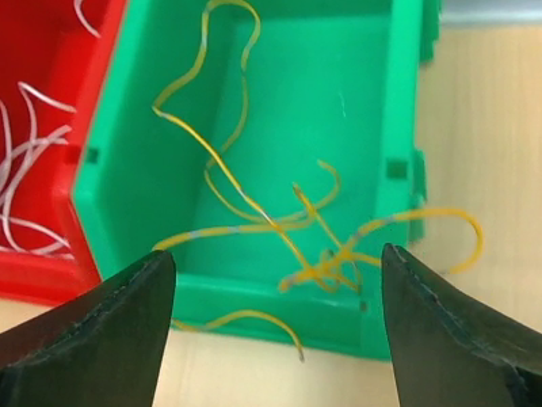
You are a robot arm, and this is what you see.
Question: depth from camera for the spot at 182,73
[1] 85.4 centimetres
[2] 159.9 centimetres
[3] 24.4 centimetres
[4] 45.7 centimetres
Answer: [3]

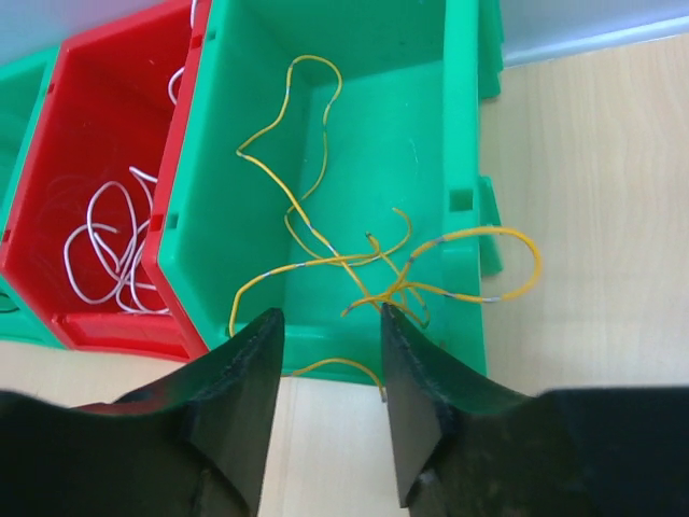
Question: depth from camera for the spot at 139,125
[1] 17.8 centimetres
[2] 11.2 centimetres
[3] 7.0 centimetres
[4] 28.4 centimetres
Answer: [4]

